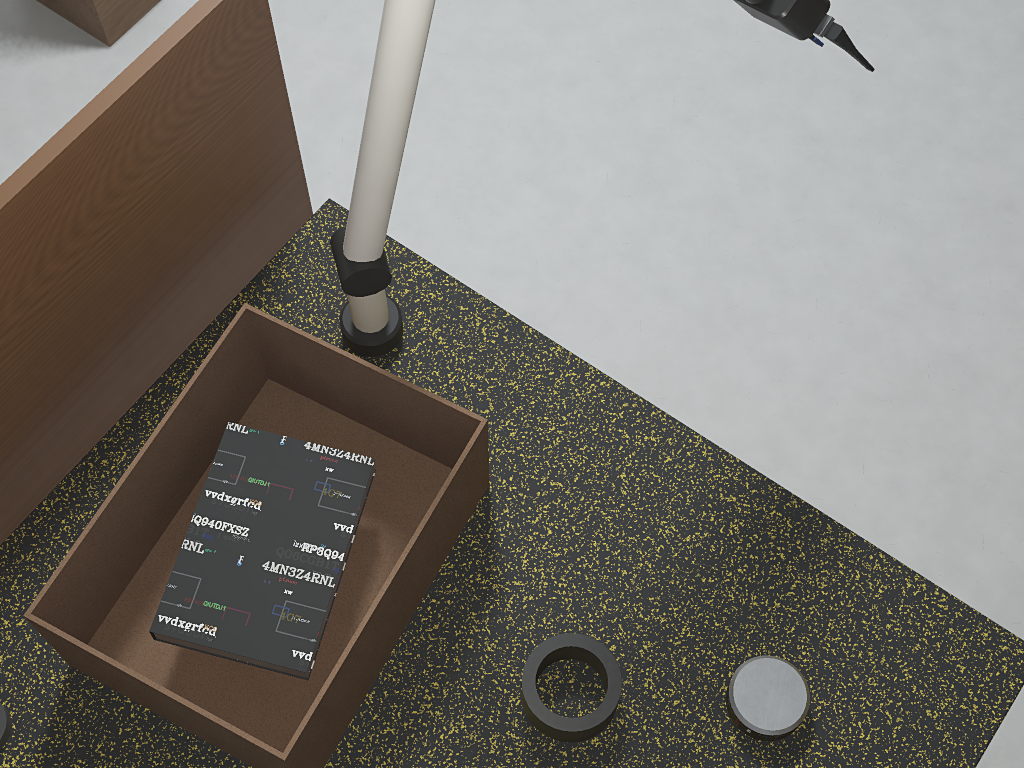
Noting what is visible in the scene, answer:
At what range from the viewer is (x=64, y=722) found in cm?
155.9

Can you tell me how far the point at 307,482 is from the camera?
5.170 ft

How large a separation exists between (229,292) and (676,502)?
0.64 metres

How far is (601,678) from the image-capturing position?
158.1cm

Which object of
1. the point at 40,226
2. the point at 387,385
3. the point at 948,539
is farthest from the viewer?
the point at 948,539

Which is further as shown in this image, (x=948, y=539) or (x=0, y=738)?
(x=948, y=539)

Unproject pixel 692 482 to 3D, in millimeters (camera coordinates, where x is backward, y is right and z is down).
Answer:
(-1687, 207, 113)

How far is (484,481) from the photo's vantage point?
1.66 meters

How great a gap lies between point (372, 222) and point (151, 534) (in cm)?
42.9

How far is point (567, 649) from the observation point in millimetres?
1559

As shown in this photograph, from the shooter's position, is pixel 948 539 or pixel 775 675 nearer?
pixel 775 675

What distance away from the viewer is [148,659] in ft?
5.21

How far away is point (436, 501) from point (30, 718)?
50.0 centimetres

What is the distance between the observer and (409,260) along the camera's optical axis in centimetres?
182.1

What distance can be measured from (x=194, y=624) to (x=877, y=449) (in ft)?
4.29

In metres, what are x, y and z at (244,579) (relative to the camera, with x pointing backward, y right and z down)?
(-1.524, -0.277, 0.203)

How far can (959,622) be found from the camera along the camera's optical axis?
5.289 ft
